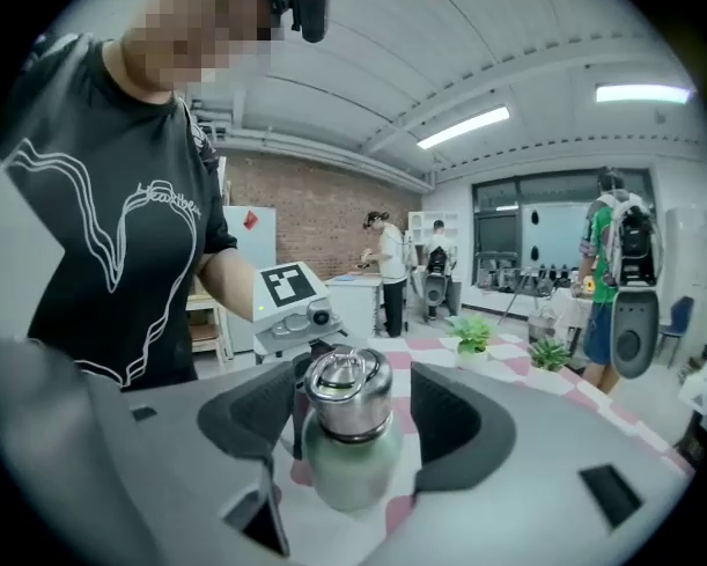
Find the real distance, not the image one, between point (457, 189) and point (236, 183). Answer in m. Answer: 3.92m
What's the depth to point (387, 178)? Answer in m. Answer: 2.91m
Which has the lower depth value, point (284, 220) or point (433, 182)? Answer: point (284, 220)
